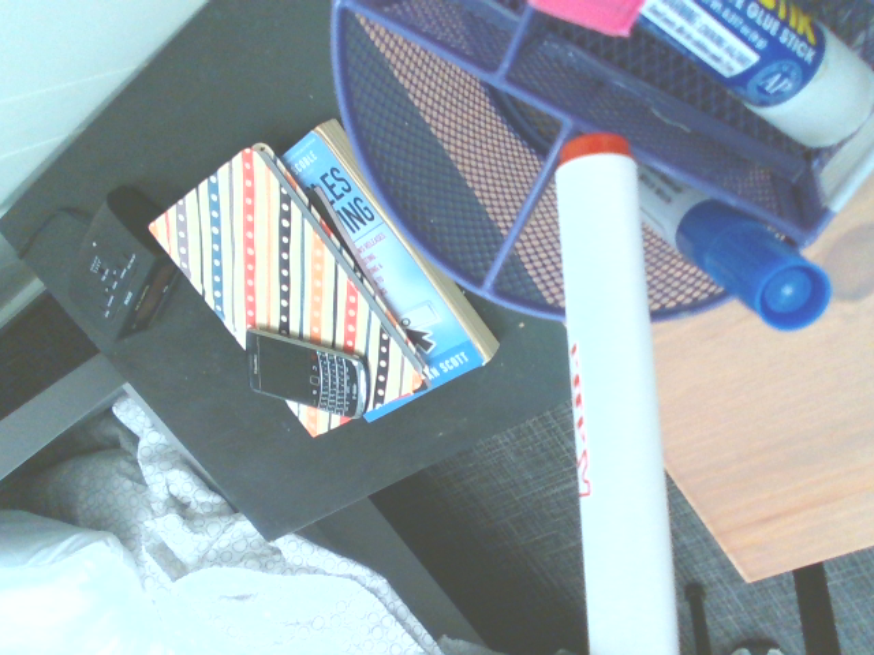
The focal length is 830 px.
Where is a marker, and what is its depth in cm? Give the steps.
Location: (784, 287)
Edges: (706, 272), (748, 217)
Size in pixels = √((748 − 706)² + (272 − 217)²) = 69 px
Physical size ≈ 1.2 cm
Distance = focal length × physical size / size in pixels = 830 × 1.2 / 69 = 14.4 cm
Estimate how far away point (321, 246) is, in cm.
60.9
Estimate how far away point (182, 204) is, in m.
0.64
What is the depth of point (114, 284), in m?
0.70
